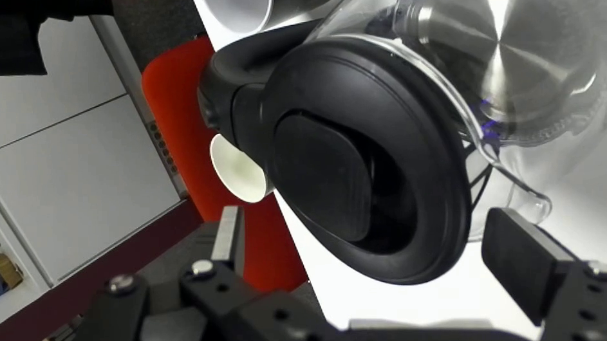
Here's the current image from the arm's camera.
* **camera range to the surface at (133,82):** 206.5 cm.
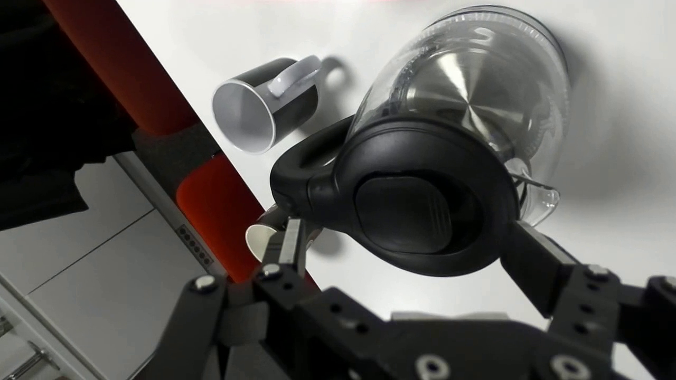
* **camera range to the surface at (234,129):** 43.7 cm.
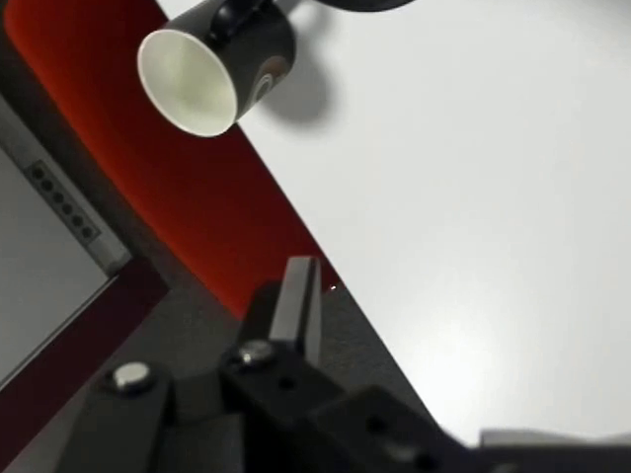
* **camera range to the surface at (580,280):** 55.5 cm.
